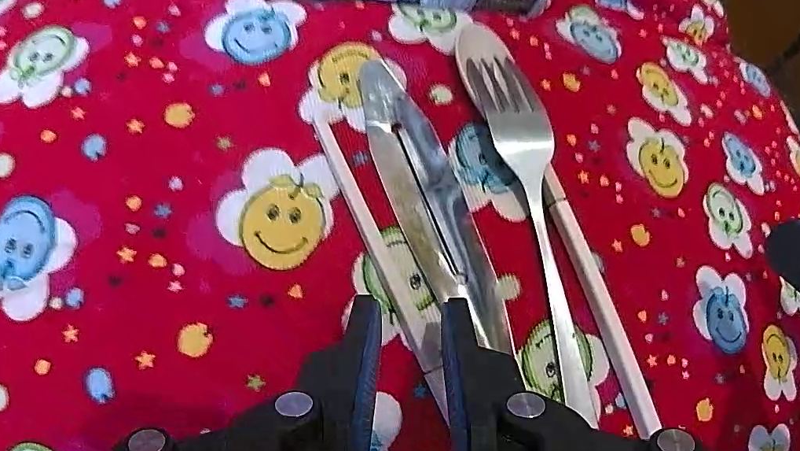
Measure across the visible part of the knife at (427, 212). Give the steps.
True size ≈ 2.2 cm
Edges: (398, 224), (464, 198)
Apparent size = √((464 − 398)² + (224 − 198)²) = 71 px
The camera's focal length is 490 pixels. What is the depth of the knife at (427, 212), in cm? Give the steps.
Distance from the camera = focal length × true size ÷ apparent size = 490 × 2.2 ÷ 71 = 15.2 cm
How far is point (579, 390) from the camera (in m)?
0.136
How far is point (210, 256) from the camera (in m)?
0.128
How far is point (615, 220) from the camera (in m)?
0.175
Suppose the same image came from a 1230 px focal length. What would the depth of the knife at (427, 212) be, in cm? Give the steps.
Distance from the camera = focal length × true size ÷ apparent size = 1230 × 2.2 ÷ 71 = 38.1 cm
